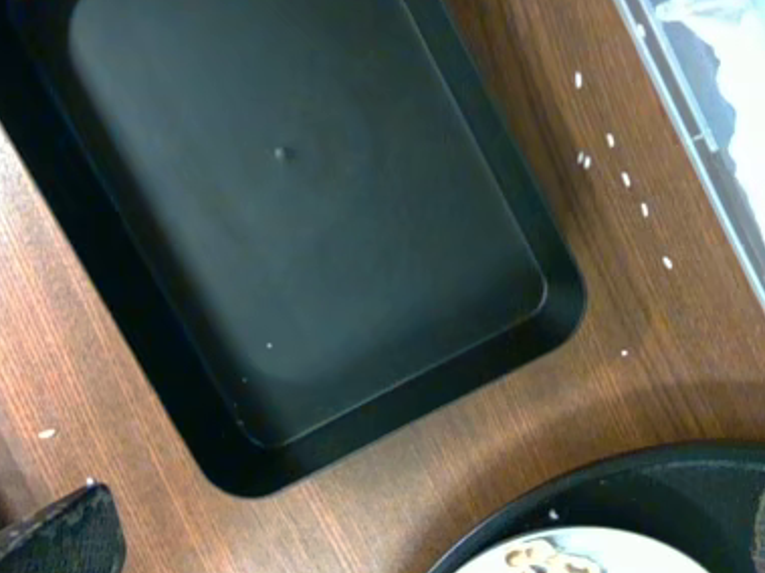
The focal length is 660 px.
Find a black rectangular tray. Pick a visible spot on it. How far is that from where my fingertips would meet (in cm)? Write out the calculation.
Where the fingertips would meet: at (437, 519), depth ≈ 9.5 cm
Black rectangular tray: at (221, 63), depth ≈ 30.8 cm
Forward = object depth - fingertip depth = 30.8 - 9.5 = 21.3 cm
Right of the fingertips ≈ -10.4 cm
Down from the fingertips ≈ -13.9 cm
Distance = √(forward² + right² + down²) = √(21.3² + (-10.4)² + (-13.9)²) = 27.5 cm
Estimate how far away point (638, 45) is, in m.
0.313
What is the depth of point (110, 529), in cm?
9.3
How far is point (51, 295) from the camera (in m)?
0.316
